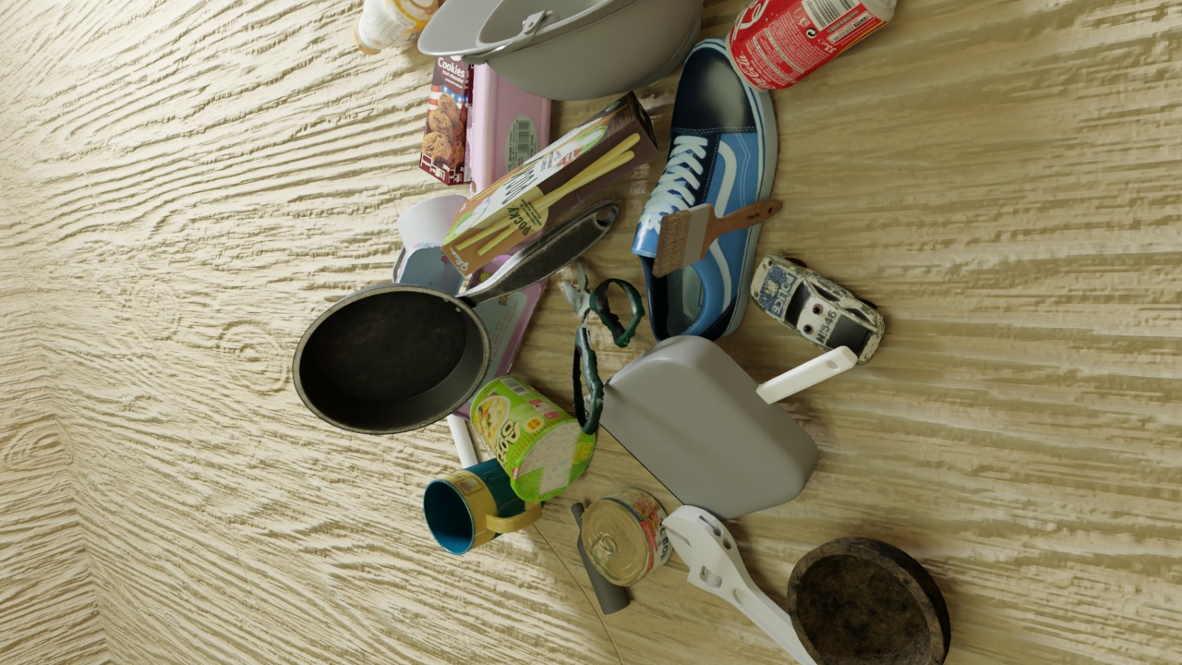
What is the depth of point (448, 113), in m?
0.857
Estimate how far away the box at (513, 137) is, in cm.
81.2
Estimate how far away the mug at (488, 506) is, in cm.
90.2
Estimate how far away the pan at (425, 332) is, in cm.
80.3
